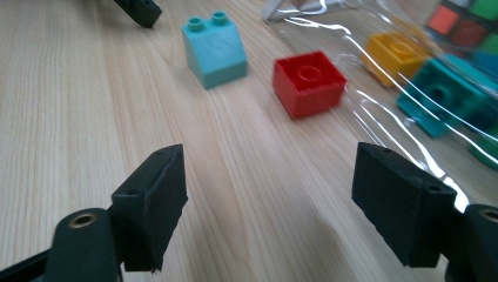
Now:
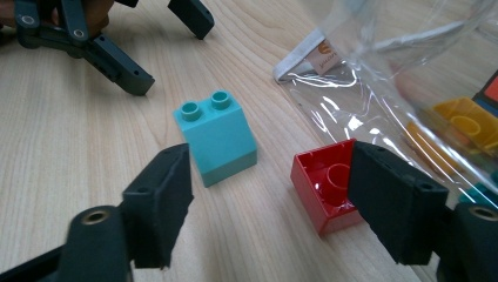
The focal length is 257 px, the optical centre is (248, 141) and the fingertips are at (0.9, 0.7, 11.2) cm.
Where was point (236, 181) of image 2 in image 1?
[230, 87]
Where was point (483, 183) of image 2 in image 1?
[411, 88]
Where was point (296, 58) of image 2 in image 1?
out of view
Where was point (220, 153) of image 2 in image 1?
[218, 59]
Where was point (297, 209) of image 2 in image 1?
[278, 107]
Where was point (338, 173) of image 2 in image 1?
[309, 72]
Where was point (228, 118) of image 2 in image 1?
[225, 32]
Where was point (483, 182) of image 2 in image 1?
[410, 87]
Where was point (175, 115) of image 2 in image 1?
[183, 28]
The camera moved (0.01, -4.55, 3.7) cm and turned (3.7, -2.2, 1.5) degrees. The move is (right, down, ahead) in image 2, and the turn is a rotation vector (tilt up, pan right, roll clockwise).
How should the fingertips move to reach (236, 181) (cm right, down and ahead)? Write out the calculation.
Match in image 1: (230, 87)
Lens distortion: small
With the camera's turn undone = (230, 87) rotated by (-3.7, 2.2, -1.5) degrees = (239, 105)
Parallax in y = 105 - 181 = -76 px
Pixels from centre = 105 - 141 = -36 px
Depth = (focal length * move down - pixels from centre * move ahead) / parallax = (257 * (-4.55) - (-36) * 3.7) / (-76) = (-1169.35 - (-133.2)) / (-76) = -1036.15 / (-76) = 13.6 cm
Right of the camera = (x - centre x) * depth / focal length = (236 - 248) * 13.6 / 257 = -0.6 cm
Down from the camera = (y - centre y) * depth / focal length = (181 - 141) * 13.6 / 257 = 2.1 cm
Offset = (right, down, depth) - fingertips = (-0.6, 2.1, 13.6) - (0.9, 0.7, 11.2) = (-1.5, 1.4, 2.4) cm
Would the fingertips close on that exact spot? no
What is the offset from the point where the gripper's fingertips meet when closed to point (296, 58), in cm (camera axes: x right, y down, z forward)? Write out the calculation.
Match in image 1: out of view, so can't triangulate
Estimated depth ≈ 17.0 cm
Right of the camera = (x - centre x) * depth / focal length = (296 - 248) * 17.0 / 257 = 3.2 cm
Down from the camera = (y - centre y) * depth / focal length = (58 - 141) * 17.0 / 257 = -5.5 cm
Offset = (right, down, depth) - fingertips = (3.2, -5.5, 17.0) - (0.9, 0.7, 11.2) = (2.3, -6.2, 5.8) cm
Would the fingertips close on that exact spot? no
